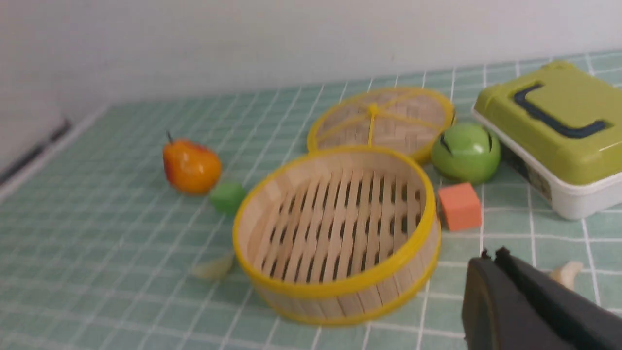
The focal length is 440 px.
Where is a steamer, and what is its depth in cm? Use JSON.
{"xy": [339, 296], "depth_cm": 40.0}
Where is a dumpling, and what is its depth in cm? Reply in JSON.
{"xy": [565, 272], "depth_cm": 38.8}
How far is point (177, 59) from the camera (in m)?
0.95
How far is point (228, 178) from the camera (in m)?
0.70
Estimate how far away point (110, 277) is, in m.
0.60
